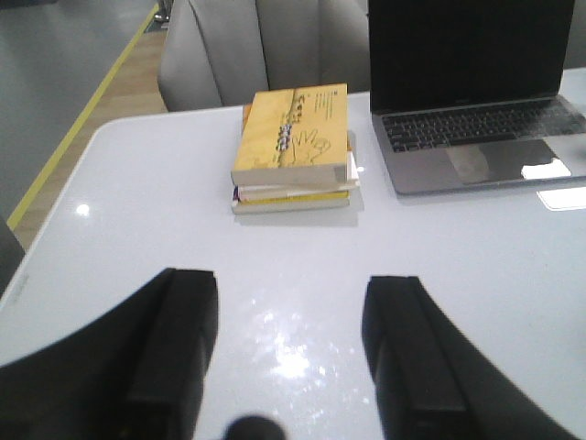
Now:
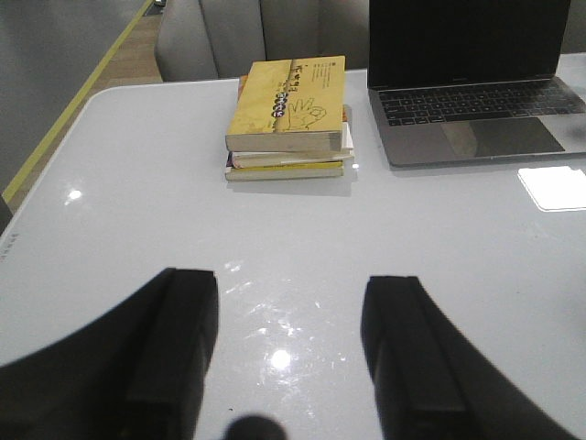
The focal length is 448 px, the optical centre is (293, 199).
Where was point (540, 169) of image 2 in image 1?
[547, 193]
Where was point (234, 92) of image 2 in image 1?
[239, 121]
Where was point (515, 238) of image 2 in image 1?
[526, 269]
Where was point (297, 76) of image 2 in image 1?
[299, 107]
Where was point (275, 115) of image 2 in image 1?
[279, 148]
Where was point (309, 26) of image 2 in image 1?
[310, 47]
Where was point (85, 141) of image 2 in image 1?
[93, 177]
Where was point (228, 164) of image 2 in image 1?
[234, 197]
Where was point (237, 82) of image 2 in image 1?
[241, 111]
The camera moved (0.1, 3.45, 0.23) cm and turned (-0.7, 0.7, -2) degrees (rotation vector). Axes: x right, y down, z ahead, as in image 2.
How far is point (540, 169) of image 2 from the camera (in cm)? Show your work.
In image 1: (547, 193)
Lens distortion: small
Corrected for the turn = (547, 193) rotated by (0.7, -0.7, 2) degrees = (540, 196)
Disparity in y = 196 - 169 = 27 px
Pixels from centre = 196 - 199 = -3 px
Depth = (focal length * move down - pixels from centre * move ahead) / disparity = (448 * 3.45 - (-3) * 0.23) / 27 = (1545.6 - (-0.69)) / 27 = 1546.29 / 27 = 57.3 cm
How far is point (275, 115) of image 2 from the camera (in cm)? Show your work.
In image 1: (279, 148)
Lens distortion: small
Corrected for the turn = (279, 148) rotated by (0.7, -0.7, 2) degrees = (275, 142)
Disparity in y = 142 - 115 = 27 px
Pixels from centre = 142 - 199 = -57 px
Depth = (focal length * move down - pixels from centre * move ahead) / disparity = (448 * 3.45 - (-57) * 0.23) / 27 = (1545.6 - (-13.11)) / 27 = 1558.71 / 27 = 57.7 cm
